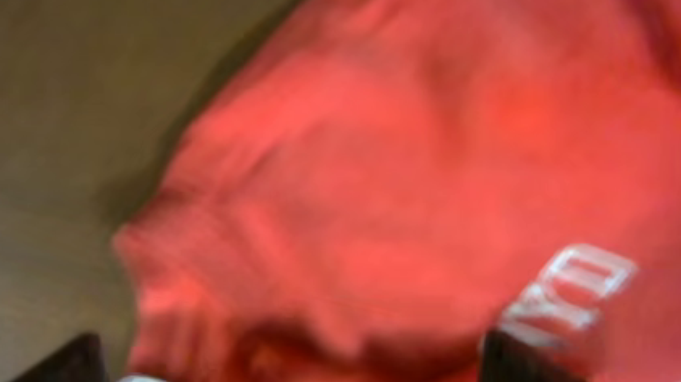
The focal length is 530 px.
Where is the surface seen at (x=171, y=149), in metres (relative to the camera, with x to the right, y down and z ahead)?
(-0.071, -0.018, 0.215)

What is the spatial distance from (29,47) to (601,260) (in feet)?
0.919

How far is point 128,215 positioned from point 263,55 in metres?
0.088

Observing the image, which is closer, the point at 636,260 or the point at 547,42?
the point at 547,42

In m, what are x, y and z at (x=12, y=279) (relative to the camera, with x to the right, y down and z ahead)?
(-0.133, 0.036, 0.202)

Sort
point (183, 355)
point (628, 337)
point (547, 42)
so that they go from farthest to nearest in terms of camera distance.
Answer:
1. point (628, 337)
2. point (547, 42)
3. point (183, 355)

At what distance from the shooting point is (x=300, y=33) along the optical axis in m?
0.225

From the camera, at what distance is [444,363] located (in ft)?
0.832

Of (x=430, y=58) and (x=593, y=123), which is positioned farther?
(x=593, y=123)

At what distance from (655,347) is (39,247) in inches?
11.76

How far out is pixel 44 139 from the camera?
201 millimetres

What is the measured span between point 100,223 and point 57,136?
0.130 ft

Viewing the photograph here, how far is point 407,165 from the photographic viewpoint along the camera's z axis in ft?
0.794

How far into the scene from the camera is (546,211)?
0.862 feet

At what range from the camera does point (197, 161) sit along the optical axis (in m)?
0.218

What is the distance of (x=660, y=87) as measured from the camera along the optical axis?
10.76 inches

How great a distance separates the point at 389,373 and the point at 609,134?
6.24 inches

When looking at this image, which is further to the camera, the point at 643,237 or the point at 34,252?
the point at 643,237

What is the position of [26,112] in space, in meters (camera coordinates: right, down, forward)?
(-0.126, -0.032, 0.199)

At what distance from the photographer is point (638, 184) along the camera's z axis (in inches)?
10.84

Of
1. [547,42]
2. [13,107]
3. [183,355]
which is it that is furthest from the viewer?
[547,42]

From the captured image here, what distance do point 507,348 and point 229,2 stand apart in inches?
7.14

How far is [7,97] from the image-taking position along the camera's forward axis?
0.644 feet
